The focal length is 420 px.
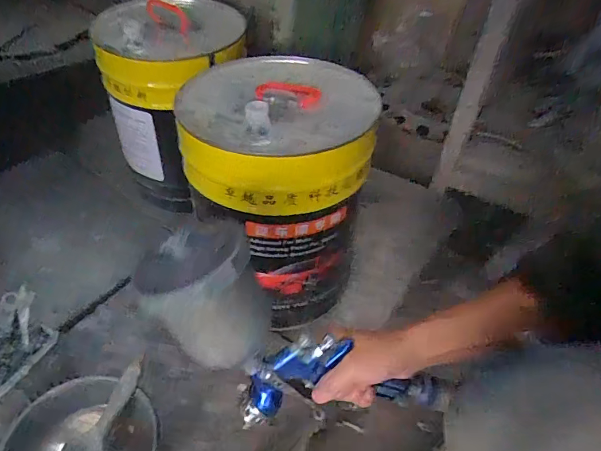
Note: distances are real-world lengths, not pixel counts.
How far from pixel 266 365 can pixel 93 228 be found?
0.562 m

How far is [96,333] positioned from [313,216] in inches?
15.90

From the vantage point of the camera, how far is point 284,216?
1.677 feet

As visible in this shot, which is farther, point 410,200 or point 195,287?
point 410,200

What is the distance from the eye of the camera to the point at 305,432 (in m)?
0.596

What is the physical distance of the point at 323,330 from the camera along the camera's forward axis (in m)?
0.714

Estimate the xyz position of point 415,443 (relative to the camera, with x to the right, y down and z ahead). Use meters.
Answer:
(0.163, 0.311, 0.613)

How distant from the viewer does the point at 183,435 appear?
543mm

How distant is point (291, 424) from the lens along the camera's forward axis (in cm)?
59.5

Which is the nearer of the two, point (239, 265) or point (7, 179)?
point (239, 265)

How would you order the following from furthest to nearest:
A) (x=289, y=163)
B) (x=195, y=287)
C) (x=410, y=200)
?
1. (x=410, y=200)
2. (x=289, y=163)
3. (x=195, y=287)

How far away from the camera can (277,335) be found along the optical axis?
682mm

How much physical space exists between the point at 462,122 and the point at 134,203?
24.64 inches

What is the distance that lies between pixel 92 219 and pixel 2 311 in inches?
12.36

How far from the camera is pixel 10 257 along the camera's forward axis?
75.9cm

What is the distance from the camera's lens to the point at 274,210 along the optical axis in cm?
50.3

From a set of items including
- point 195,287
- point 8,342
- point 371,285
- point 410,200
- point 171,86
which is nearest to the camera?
point 195,287

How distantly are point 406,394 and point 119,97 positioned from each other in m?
0.629

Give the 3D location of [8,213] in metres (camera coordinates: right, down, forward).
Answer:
(-0.568, -0.023, 0.773)

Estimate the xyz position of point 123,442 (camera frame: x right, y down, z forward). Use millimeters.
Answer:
(-219, 268, 501)

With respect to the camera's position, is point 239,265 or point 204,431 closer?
point 239,265

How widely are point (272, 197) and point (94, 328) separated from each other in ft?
1.281

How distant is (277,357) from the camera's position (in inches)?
16.79
